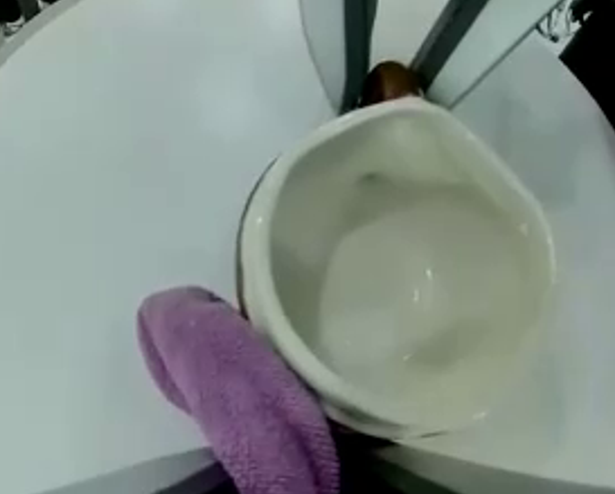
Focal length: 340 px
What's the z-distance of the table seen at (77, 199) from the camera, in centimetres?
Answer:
15.6 centimeters
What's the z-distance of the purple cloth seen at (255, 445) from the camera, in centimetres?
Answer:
7.8 centimeters
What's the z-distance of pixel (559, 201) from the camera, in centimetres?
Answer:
19.1 centimeters
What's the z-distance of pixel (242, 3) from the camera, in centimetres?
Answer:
20.8 centimeters
